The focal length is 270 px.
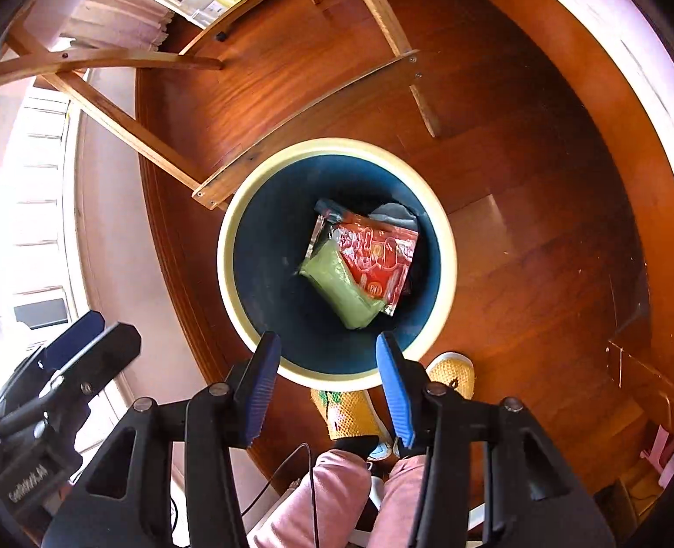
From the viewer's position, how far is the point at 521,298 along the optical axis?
1.254ft

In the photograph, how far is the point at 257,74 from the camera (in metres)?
0.49

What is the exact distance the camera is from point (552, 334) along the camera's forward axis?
1.192 feet

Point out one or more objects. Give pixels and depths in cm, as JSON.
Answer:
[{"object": "wooden floor", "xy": [532, 254], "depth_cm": 36.6}]

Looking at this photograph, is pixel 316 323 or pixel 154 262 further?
pixel 154 262

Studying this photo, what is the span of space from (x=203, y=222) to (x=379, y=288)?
48.1cm

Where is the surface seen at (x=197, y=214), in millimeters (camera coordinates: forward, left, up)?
(601, 353, 149)

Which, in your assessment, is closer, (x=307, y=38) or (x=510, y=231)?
(x=510, y=231)

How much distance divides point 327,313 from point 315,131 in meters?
0.26

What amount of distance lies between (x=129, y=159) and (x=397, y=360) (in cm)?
83.3

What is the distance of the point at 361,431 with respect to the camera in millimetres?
421

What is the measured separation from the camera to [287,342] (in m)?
0.30

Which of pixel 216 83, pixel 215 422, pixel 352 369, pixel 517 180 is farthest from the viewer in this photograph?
pixel 216 83

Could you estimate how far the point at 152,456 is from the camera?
4.6 cm

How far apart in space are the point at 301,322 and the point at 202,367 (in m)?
0.38

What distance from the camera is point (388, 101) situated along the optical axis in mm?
410

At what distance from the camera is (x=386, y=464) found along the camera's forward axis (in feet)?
1.54

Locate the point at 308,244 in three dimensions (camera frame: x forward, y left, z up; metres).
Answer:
(0.396, 0.043, 0.044)
